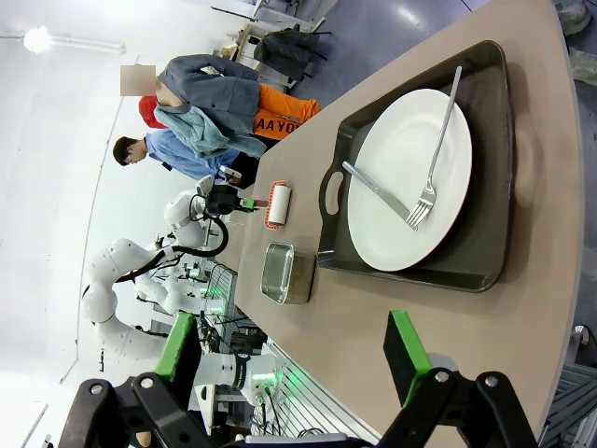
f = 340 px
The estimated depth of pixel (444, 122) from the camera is 37 cm.
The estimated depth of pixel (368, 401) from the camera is 44 cm.
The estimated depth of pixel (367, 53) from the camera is 227 cm.
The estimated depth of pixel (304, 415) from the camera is 89 cm.
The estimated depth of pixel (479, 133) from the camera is 35 cm.
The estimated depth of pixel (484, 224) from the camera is 32 cm.
